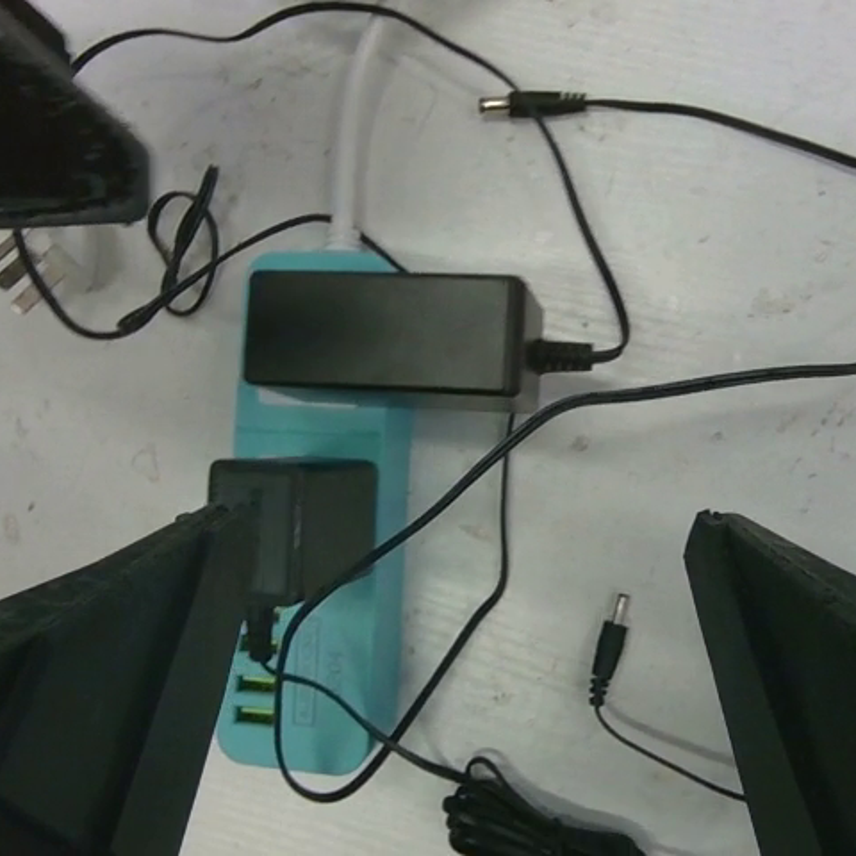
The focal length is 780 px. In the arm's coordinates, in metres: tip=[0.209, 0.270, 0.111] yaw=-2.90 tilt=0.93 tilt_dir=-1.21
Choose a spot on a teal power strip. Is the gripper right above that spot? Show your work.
Teal power strip: at (346, 650)
Where the gripper would land: (527, 496)
Error right in the picture ≈ -0.051 m
Error up in the picture ≈ -0.045 m
Picture right, in the arm's axes = (cos(yaw), sin(yaw)) = (cos(-2.90), sin(-2.90)) = (-0.971, -0.239)
Picture up, in the arm's axes = (-sin(yaw), cos(yaw)) = (0.239, -0.971)
Move = error right × picture right + error up × picture up = -0.051 × (-0.971, -0.239) + (-0.045) × (0.239, -0.971) = (0.039, 0.056) m
Target = tip + move = (0.209, 0.270) + (0.039, 0.056) = (0.248, 0.326) m
Length of the move = √(0.039² + 0.056²) = 0.068 m
Lined up (within 0.02 m)? 0.068 ≥ 0.02, so no
